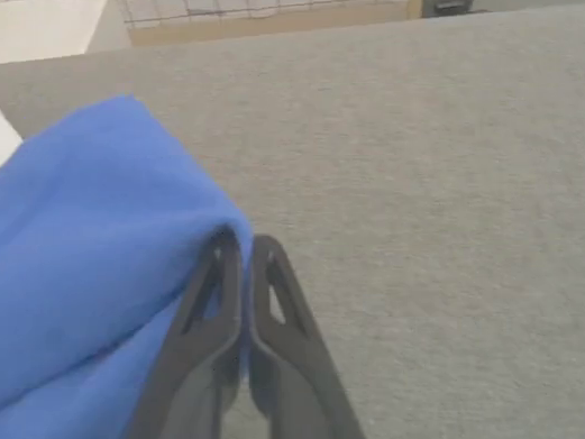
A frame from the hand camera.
Prompt: From the point at (x=384, y=70), how far is the point at (x=143, y=6) (cm)? No need to be exact. Number only.
Response: 67

Prompt: Is it more than 50 centimetres from the camera to the point at (x=247, y=78)?
Response: Nope.

Prompt: How far back from the point at (x=405, y=287) is the point at (x=495, y=127) along the optical axis (cm)? No need to be exact. Number only.
Response: 5

Prompt: Give me the depth of the point at (x=143, y=6). Use cm. No need to be exact. Number only.
Response: 86

Prompt: Camera-to-point at (x=389, y=357) range (cm)? No need to be exact. Number only.
Response: 21

